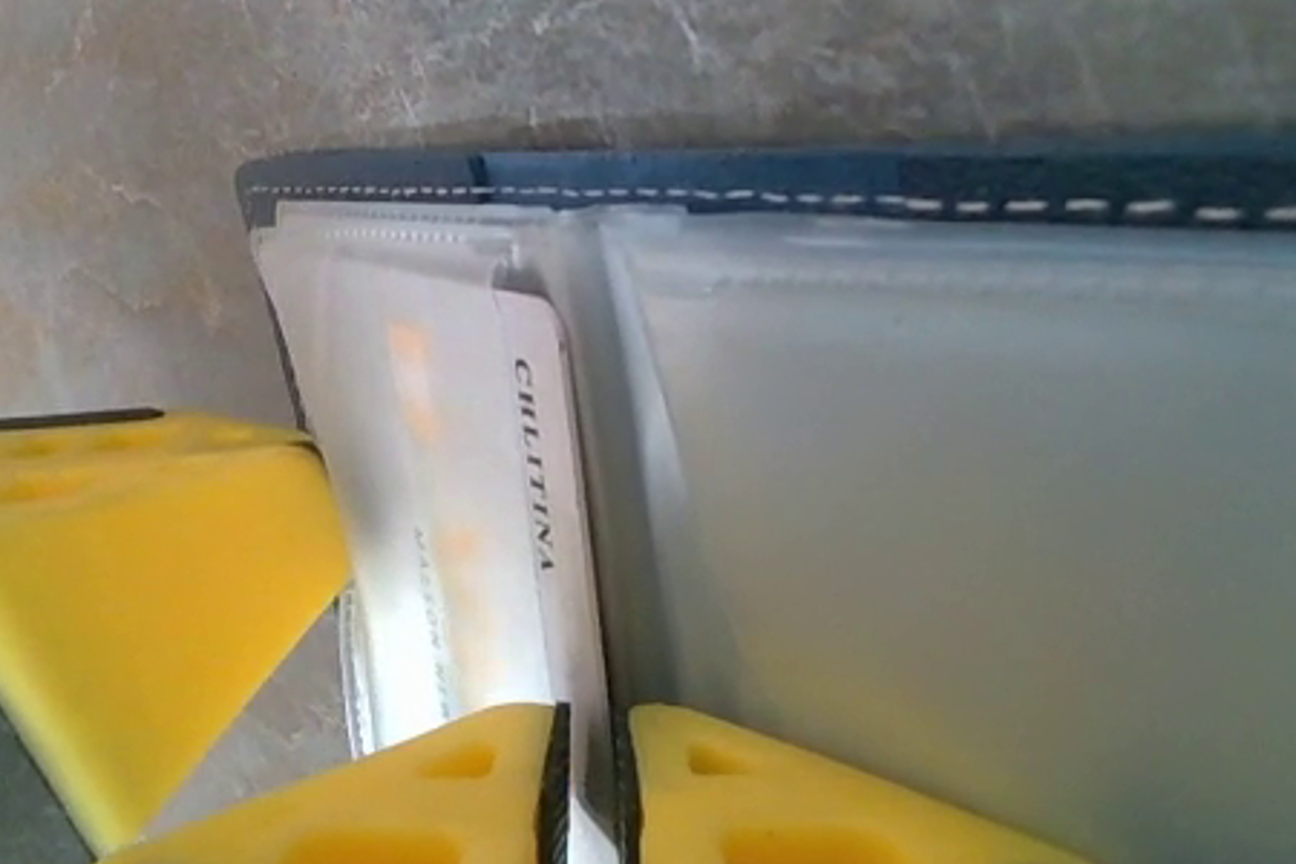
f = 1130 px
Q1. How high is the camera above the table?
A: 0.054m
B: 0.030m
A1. A

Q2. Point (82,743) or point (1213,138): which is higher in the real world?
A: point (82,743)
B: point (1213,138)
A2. A

